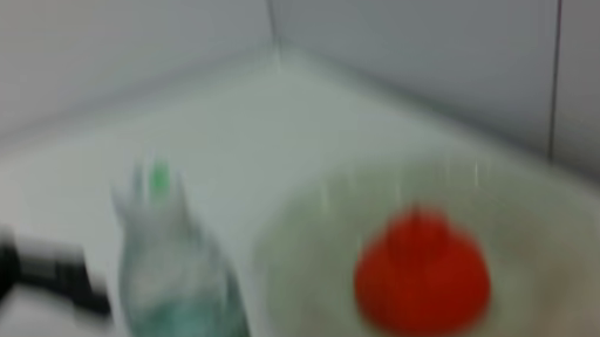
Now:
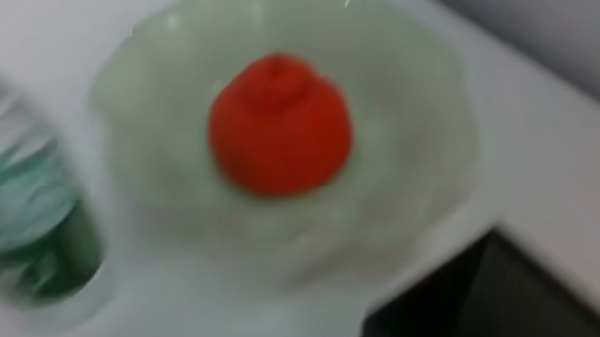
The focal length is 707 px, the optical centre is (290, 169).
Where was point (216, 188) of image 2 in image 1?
[361, 336]
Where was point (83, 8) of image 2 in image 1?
[243, 187]
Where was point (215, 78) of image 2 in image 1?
[357, 239]
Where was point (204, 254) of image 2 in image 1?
out of view
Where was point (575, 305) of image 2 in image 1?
out of view
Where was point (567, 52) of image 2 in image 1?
out of view
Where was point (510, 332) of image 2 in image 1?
out of view
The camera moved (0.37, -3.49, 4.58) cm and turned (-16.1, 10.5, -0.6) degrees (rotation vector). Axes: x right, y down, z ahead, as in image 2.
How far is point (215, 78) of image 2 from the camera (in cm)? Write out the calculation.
In image 1: (357, 239)
Lens distortion: small
With the camera's turn undone = (357, 239) rotated by (16.1, -10.5, 0.6) degrees = (227, 38)
Shift in y = 38 - 78 = -40 px
Pixels from centre = 38 - 169 = -131 px
Depth = (focal length * move down - pixels from centre * move ahead) / shift = (707 * (-3.49) - (-131) * 4.58) / (-40) = (-2467.43 - (-599.98)) / (-40) = -1867.45 / (-40) = 46.7 cm
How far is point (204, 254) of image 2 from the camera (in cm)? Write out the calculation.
In image 1: out of view, so can't triangulate
Depth by eye ~ 39.9 cm
